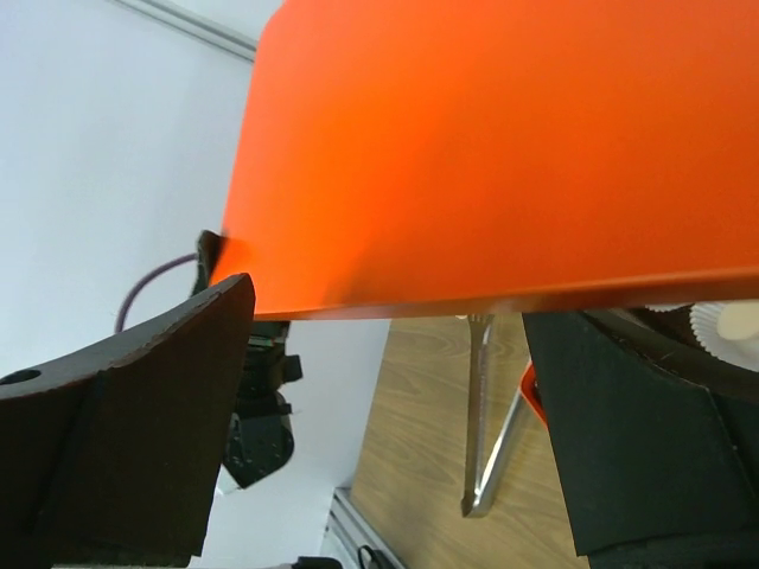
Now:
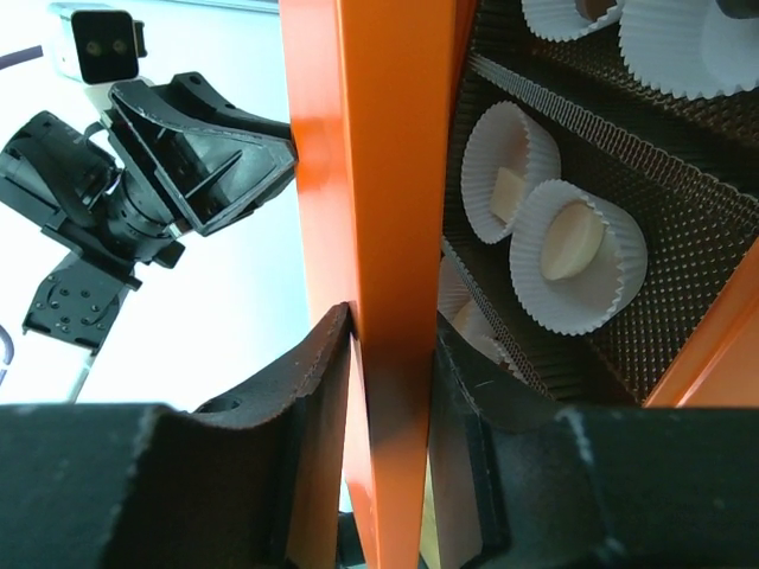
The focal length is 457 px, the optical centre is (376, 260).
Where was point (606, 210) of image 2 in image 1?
out of view
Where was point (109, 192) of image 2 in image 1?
hidden
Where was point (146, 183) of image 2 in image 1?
hidden
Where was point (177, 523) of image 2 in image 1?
on the gripper
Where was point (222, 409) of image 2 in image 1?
on the gripper
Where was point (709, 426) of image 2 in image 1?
on the gripper
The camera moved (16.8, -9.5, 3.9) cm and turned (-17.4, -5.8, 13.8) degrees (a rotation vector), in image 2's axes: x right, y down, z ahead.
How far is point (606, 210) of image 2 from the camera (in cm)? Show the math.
Match in image 1: out of view, so can't triangulate
Estimated depth ≈ 20.5 cm
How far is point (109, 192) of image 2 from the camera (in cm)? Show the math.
Match in image 1: hidden, so can't triangulate
Estimated depth ≈ 34.1 cm
